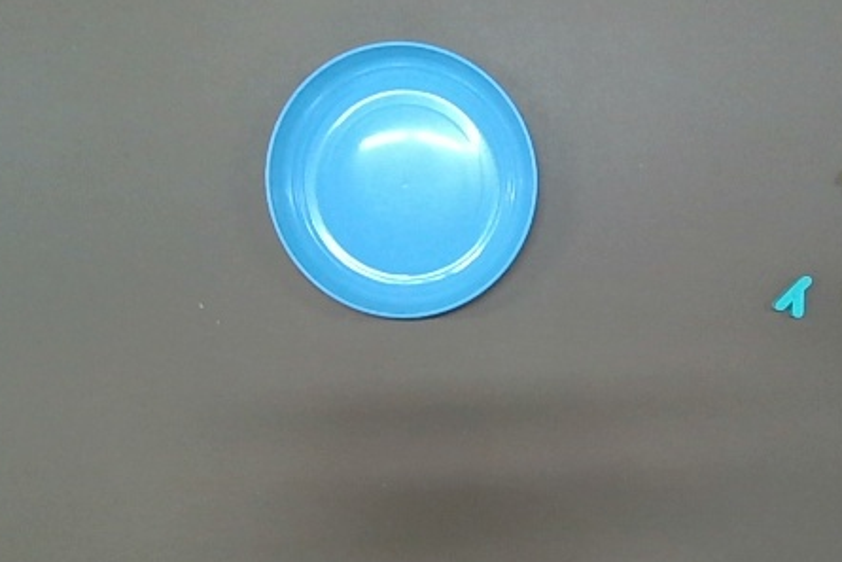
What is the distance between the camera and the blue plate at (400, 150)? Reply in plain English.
The depth is 544 mm.

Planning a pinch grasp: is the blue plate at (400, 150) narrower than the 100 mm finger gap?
No

